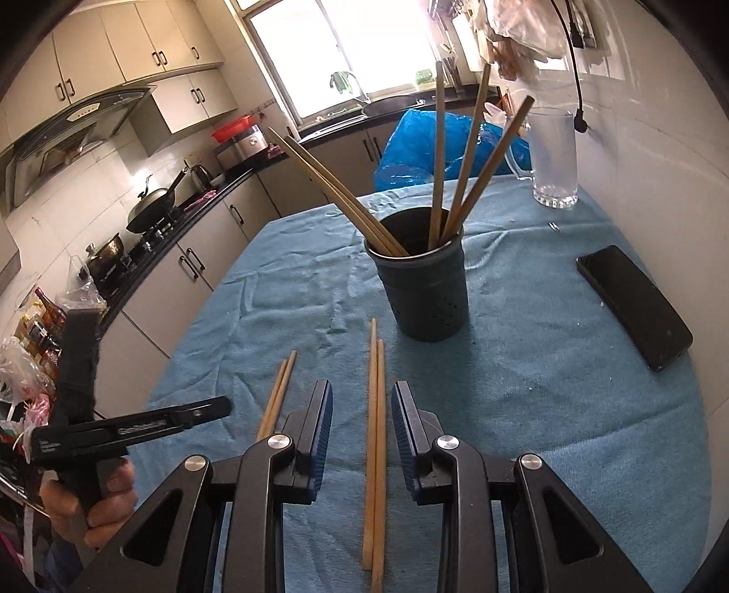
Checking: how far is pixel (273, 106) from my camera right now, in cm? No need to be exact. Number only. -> 156
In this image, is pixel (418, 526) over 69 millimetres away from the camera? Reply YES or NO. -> YES
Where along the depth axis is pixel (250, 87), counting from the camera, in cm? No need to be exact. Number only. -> 144
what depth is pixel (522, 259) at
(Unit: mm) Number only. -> 285
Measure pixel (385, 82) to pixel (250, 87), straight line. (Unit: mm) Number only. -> 992
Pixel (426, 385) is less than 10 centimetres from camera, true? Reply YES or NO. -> NO
